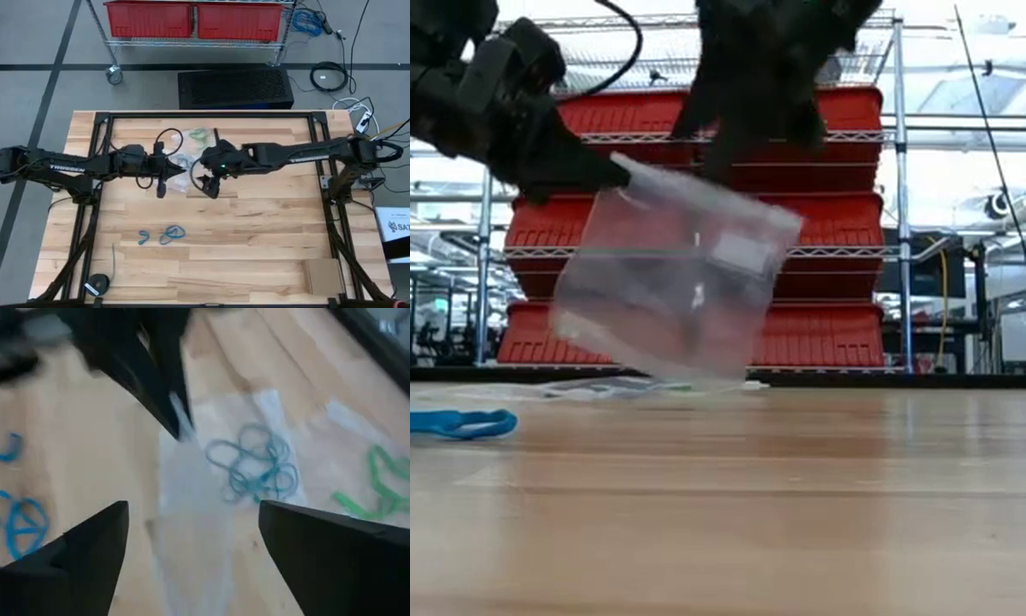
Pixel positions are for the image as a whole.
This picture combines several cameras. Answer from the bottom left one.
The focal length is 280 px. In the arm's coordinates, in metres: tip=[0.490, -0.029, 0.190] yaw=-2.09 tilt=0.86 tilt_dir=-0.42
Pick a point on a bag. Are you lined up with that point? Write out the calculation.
Bag: at (186, 493)
Going straight down, the gripper lands at: (200, 572)
Error right in the image ≈ -0.012 m
Error up in the image ≈ 0.083 m
Image right, in the arm's axes = (cos(yaw), sin(yaw)) = (cos(-2.09), sin(-2.09)) = (-0.496, -0.868)
Image up, in the arm's axes = (-sin(yaw), cos(yaw)) = (0.868, -0.496)
Move = error right × image right + error up × image up = -0.012 × (-0.496, -0.868) + 0.083 × (0.868, -0.496) = (0.078, -0.031) m
New position = tip + move = (0.490, -0.029) + (0.078, -0.031) = (0.568, -0.060) m
Length of the move = √(0.078² + (-0.031)²) = 0.084 m
Lined up (within 0.02 m)? 0.084 ≥ 0.02, so no
